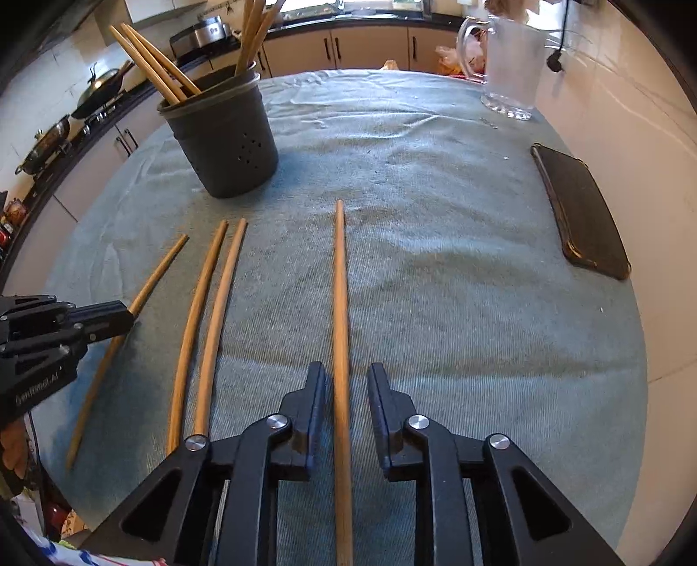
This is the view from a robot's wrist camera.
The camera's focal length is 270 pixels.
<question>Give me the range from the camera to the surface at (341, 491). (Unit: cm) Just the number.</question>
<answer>10.0</answer>
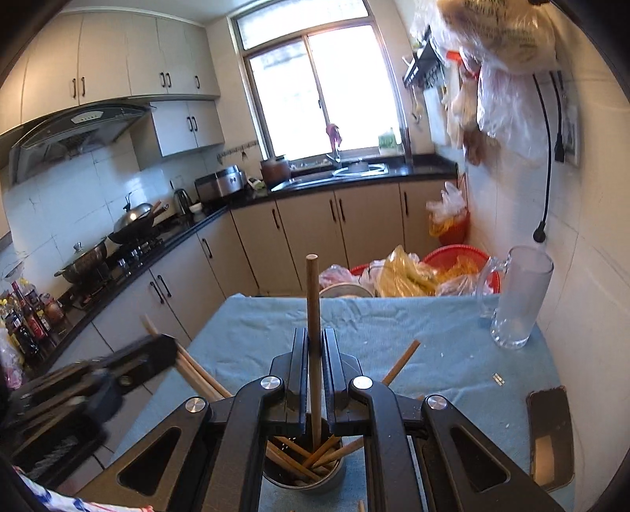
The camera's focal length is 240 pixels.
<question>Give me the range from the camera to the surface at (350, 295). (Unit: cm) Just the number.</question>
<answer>84.4</answer>
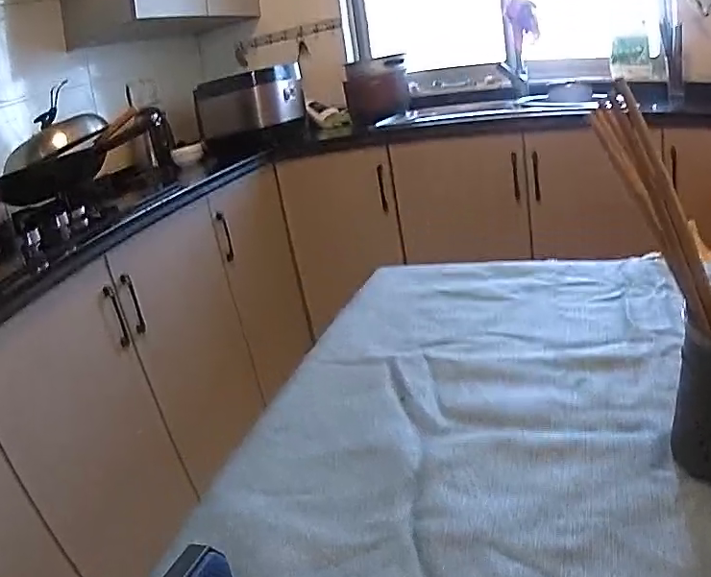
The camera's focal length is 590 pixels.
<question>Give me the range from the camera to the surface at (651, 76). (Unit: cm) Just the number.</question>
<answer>175.8</answer>
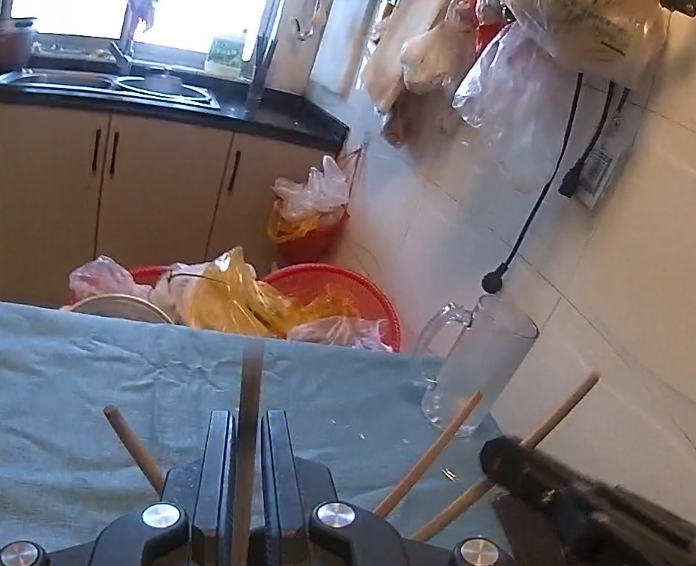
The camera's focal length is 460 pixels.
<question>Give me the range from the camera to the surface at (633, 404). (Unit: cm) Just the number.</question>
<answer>49.6</answer>
